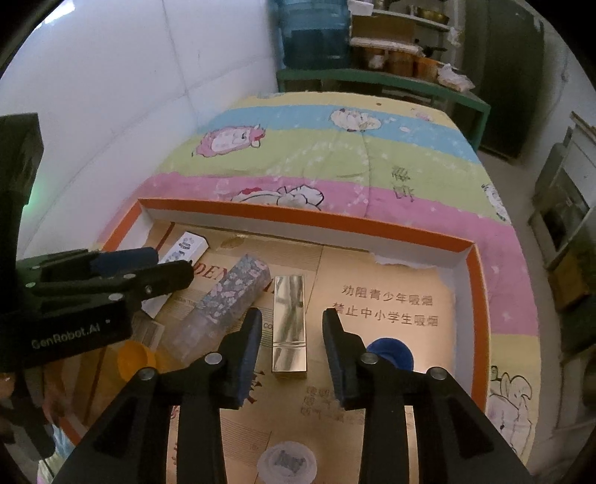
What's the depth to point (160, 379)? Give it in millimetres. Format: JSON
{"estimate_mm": 66}

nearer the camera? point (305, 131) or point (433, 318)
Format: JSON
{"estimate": "point (433, 318)"}

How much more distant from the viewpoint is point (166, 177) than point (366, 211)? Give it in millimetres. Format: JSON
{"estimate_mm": 77}

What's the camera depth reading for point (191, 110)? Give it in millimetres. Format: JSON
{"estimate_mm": 348}

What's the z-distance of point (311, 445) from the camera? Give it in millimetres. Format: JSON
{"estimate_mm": 94}

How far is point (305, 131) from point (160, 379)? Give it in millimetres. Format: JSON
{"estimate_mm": 332}

